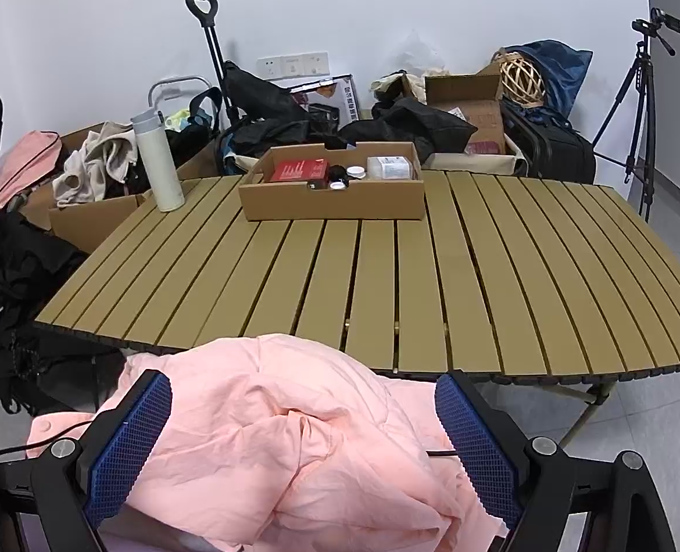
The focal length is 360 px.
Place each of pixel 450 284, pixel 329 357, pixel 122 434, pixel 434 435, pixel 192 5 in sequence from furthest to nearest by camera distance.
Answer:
pixel 192 5, pixel 450 284, pixel 434 435, pixel 329 357, pixel 122 434

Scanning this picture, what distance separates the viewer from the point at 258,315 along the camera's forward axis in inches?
16.92

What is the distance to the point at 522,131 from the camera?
0.78 metres

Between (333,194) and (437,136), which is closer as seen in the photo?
(333,194)

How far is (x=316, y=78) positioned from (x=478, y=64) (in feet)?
1.88

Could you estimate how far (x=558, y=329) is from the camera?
1.253 ft

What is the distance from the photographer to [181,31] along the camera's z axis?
100.2 cm

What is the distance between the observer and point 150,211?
71.5 centimetres

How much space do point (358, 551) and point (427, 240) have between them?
45.1 centimetres

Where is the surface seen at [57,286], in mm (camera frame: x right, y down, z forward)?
(-745, 31, 732)

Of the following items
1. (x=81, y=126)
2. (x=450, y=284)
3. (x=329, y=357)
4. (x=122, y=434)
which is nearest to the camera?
(x=122, y=434)

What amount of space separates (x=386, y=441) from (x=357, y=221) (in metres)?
0.45

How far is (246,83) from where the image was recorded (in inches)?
36.93

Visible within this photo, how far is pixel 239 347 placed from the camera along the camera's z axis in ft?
0.85

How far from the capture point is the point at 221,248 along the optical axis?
56.4 centimetres

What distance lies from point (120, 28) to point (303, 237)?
1296 millimetres

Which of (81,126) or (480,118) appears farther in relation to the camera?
(81,126)

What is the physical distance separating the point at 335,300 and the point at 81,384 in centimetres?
89.2

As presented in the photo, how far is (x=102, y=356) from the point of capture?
0.78 m

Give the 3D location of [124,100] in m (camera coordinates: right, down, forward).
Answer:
(-0.880, -0.737, 1.158)

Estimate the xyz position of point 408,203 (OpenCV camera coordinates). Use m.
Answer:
(0.113, -0.117, 0.567)

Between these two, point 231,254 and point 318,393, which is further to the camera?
point 231,254

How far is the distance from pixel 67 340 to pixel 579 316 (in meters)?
1.04
